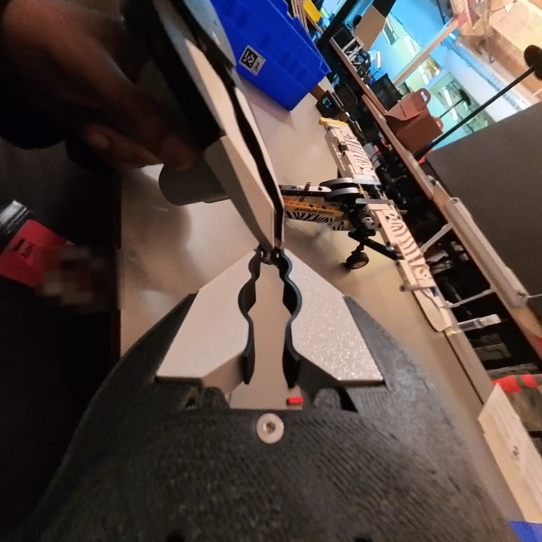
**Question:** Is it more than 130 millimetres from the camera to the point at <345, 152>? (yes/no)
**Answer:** Yes

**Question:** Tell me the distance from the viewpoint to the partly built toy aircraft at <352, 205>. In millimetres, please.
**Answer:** 263 millimetres

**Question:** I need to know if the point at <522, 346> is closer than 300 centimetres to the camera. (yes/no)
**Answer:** Yes

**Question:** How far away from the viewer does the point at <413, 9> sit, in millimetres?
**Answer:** 4787 millimetres

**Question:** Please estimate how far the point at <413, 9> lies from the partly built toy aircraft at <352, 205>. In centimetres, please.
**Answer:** 764.2 centimetres

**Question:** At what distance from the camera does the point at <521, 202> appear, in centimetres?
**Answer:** 39.1 centimetres

